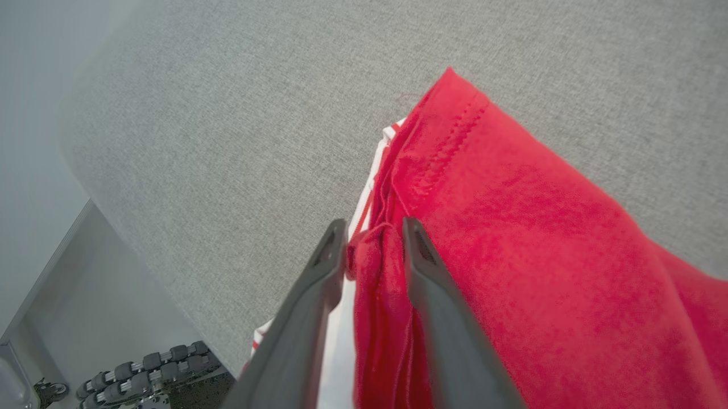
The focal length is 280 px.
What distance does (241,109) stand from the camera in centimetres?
20.3

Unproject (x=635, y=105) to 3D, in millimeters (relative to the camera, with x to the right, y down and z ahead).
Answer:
(136, -49, 134)

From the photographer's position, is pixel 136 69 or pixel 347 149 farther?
pixel 136 69

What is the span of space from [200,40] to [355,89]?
6.60 inches

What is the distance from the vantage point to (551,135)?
0.459 feet

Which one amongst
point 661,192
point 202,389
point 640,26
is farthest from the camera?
point 202,389

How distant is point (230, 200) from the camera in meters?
0.188

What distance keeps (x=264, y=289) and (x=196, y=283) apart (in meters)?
0.059

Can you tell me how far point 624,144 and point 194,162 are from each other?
0.262 m

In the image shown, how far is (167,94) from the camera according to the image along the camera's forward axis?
0.234 meters

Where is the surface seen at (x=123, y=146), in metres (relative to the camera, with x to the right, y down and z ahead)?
(-0.209, -0.048, 0.238)

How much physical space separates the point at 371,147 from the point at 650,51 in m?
0.158

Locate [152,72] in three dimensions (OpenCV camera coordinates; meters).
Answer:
(-0.192, -0.119, 0.250)

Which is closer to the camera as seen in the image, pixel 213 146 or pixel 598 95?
pixel 598 95

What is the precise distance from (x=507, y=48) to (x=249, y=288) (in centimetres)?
21.0

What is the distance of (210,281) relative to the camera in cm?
18.4

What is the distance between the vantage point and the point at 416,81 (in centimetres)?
16.9

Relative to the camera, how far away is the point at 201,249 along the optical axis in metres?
0.190

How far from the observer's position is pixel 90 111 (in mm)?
268

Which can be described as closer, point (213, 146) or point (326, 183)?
point (326, 183)

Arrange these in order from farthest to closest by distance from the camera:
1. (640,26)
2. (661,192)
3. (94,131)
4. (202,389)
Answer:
1. (202,389)
2. (94,131)
3. (640,26)
4. (661,192)

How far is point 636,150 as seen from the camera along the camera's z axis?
128 millimetres

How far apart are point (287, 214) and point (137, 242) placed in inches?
5.54
